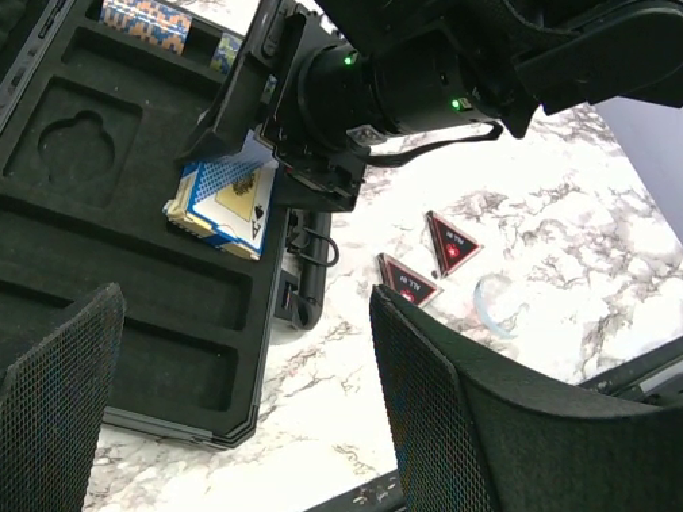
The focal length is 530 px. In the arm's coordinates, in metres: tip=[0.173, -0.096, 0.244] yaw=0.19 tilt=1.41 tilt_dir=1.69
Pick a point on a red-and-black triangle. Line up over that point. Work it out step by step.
Red-and-black triangle: at (398, 276)
Where the gripper would land: (131, 412)
Offset right in the picture ≈ 0.227 m
Offset up in the picture ≈ 0.142 m
Picture right, in the arm's axes = (cos(yaw), sin(yaw)) = (cos(0.19), sin(0.19)) = (0.982, 0.189)
Picture up, in the arm's axes = (-sin(yaw), cos(yaw)) = (-0.189, 0.982)
Move = offset right * picture right + offset up * picture up = 0.227 * (0.982, 0.189) + 0.142 * (-0.189, 0.982) = (0.196, 0.182) m
New position = tip + move = (0.173, -0.096) + (0.196, 0.182) = (0.369, 0.086) m
Distance to move = sqrt(0.196^2 + 0.182^2) = 0.267 m
Lined up already (within 0.02 m)? 0.267 >= 0.02, so no
